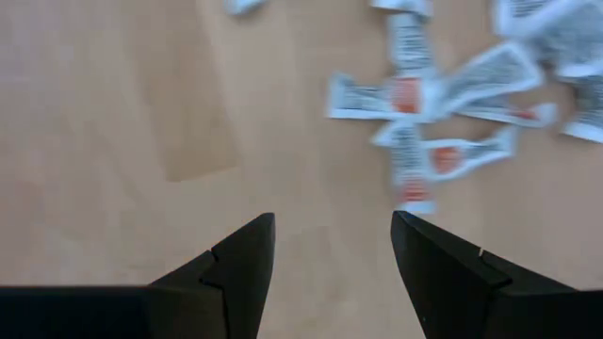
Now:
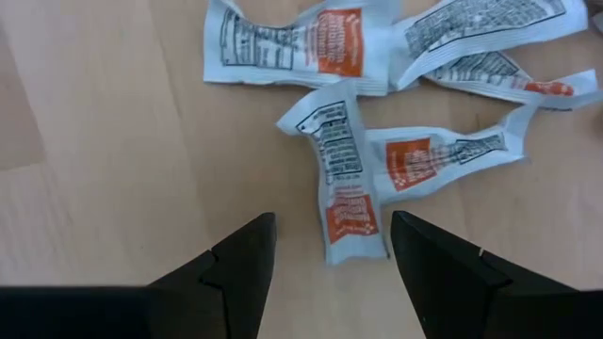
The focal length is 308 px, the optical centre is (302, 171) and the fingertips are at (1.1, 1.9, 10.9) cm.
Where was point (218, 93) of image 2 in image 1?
[336, 123]
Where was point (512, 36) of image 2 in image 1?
[501, 88]
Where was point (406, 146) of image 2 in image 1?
[444, 150]
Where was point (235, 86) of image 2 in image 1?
[346, 119]
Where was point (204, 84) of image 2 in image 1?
[328, 118]
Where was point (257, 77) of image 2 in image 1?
[359, 115]
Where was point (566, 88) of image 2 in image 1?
[535, 114]
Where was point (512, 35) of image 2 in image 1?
[501, 88]
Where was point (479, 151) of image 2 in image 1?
[486, 151]
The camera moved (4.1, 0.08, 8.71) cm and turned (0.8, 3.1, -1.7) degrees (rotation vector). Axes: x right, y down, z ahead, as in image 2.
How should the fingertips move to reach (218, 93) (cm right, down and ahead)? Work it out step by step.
Match in image 1: (336, 123)
Lens distortion: small
With the camera's turn undone = (336, 123) rotated by (-0.8, -3.1, 1.7) degrees = (320, 128)
Parallax in x = 320 - 218 = 102 px
Pixels from centre = 320 - 302 = 18 px
Depth = (focal length * move right - pixels from centre * move ahead) / parallax = (308 * 4.1 - 18 * 8.71) / 102 = (1262.8 - 156.78) / 102 = 1106.02 / 102 = 10.8 cm
Right of the camera = (x - centre x) * depth / focal length = (218 - 302) * 10.8 / 308 = -2.9 cm
Down from the camera = (y - centre y) * depth / focal length = (93 - 171) * 10.8 / 308 = -2.7 cm
Offset = (right, down, depth) - fingertips = (-2.9, -2.7, 10.8) - (1.1, 1.9, 10.9) = (-4.0, -4.6, -0.1) cm
Between the fingers? no
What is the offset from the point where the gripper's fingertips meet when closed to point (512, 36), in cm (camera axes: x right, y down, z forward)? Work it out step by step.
Match in image 1: (501, 88)
Lens distortion: small
With the camera's turn undone = (501, 88) rotated by (-0.8, -3.1, 1.7) degrees = (480, 101)
Parallax in y = 101 - 36 = 65 px
Pixels from centre = 101 - 171 = -70 px
Depth = (focal length * move down - pixels from centre * move ahead) / parallax = (308 * 0.08 - (-70) * 8.71) / 65 = (24.64 - (-609.7)) / 65 = 634.34 / 65 = 9.8 cm
Right of the camera = (x - centre x) * depth / focal length = (512 - 302) * 9.8 / 308 = 6.7 cm
Down from the camera = (y - centre y) * depth / focal length = (36 - 171) * 9.8 / 308 = -4.3 cm
Offset = (right, down, depth) - fingertips = (6.7, -4.3, 9.8) - (1.1, 1.9, 10.9) = (5.6, -6.2, -1.1) cm
Between the fingers? no
